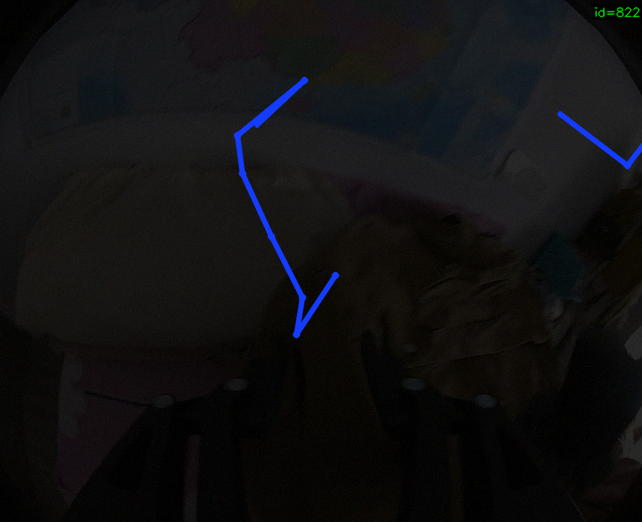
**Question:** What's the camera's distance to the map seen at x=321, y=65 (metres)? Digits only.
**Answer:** 0.26

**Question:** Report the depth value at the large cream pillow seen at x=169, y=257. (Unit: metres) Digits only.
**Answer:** 0.21

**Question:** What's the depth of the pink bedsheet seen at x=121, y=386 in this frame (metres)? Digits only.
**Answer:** 0.20

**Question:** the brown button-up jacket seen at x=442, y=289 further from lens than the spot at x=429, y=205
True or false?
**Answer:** False.

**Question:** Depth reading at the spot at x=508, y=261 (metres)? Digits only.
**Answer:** 0.43

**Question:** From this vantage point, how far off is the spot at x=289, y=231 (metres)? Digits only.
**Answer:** 0.25

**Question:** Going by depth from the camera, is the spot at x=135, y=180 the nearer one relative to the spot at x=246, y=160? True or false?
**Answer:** True.

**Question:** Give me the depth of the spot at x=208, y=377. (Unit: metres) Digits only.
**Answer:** 0.25

